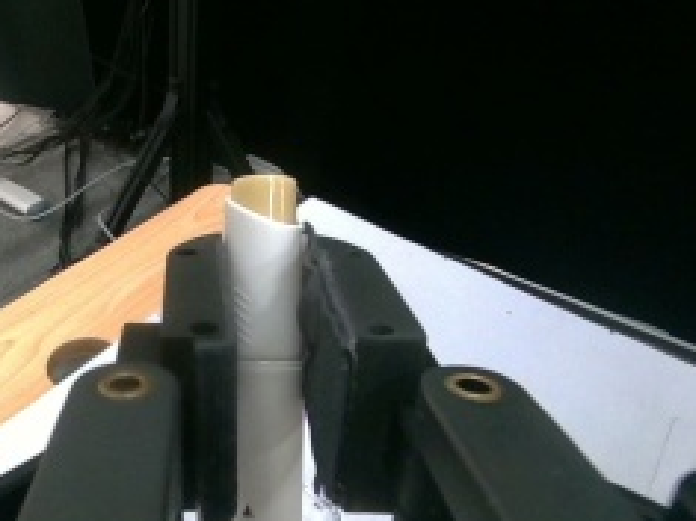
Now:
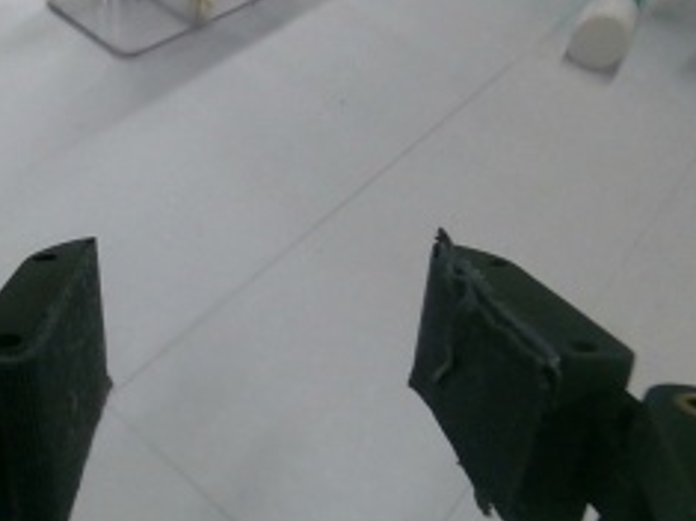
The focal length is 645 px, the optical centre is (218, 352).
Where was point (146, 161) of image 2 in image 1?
out of view
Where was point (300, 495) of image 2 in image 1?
out of view
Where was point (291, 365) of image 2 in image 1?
out of view
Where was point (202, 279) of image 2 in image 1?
out of view
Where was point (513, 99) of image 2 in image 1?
out of view
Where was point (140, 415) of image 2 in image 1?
out of view
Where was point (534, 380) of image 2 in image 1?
on the gripper
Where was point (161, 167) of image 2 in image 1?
out of view
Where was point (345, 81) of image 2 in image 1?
out of view
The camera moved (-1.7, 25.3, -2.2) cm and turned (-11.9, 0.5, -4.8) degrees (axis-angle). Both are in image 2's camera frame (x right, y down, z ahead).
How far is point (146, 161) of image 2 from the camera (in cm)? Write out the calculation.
Same point in image 1: out of view, so can't triangulate
Depth ≈ 24.2 cm
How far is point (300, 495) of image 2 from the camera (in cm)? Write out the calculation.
Same point in image 1: out of view, so can't triangulate
Depth ≈ 17.7 cm
